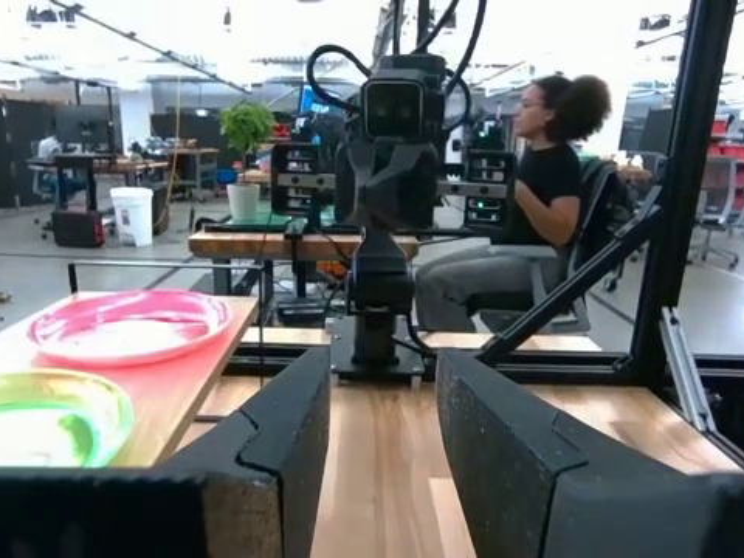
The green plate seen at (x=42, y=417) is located 272 millimetres from the end effector's fingertips.
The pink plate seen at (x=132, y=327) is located 379 millimetres from the end effector's fingertips.
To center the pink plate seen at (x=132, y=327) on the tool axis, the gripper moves 195 millimetres left and 130 millimetres down.
